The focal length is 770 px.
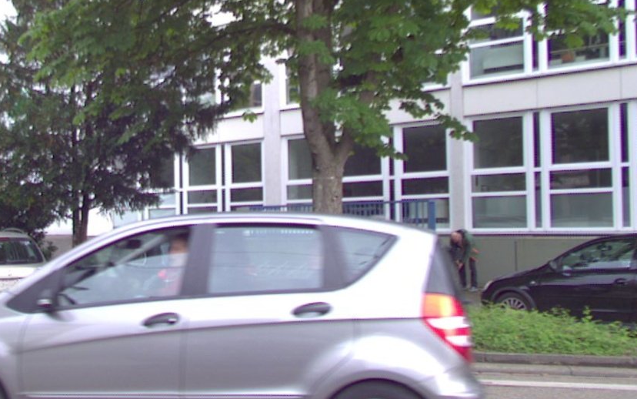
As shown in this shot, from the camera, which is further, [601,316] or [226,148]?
[226,148]

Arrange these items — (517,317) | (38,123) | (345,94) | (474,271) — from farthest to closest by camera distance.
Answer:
(38,123), (345,94), (474,271), (517,317)

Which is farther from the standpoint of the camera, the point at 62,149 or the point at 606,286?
the point at 62,149

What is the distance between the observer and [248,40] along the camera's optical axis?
14.8 m

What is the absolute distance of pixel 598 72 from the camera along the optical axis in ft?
63.8

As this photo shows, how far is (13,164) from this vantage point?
1549 centimetres

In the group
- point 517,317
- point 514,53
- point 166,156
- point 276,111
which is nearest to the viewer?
point 517,317

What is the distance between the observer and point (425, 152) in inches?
1133

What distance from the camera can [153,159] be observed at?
54.9 feet

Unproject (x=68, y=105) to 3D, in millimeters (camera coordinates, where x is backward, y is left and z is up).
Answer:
(-15475, 5218, 1937)

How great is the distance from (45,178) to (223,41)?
480 cm

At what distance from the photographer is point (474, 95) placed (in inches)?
817

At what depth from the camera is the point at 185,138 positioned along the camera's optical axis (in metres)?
17.1

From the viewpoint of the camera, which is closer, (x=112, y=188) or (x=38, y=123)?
(x=38, y=123)

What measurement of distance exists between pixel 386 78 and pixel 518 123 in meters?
11.8

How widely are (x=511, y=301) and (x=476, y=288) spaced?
0.60ft

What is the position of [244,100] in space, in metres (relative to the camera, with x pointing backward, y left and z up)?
(-16.44, 1.59, 2.05)

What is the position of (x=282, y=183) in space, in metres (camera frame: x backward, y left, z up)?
(-23.56, 1.14, 0.48)

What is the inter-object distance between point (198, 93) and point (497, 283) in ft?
36.6

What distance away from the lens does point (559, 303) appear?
14.4 ft

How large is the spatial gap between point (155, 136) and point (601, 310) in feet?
37.1

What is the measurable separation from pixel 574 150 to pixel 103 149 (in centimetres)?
1691

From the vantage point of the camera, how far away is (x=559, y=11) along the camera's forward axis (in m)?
12.9
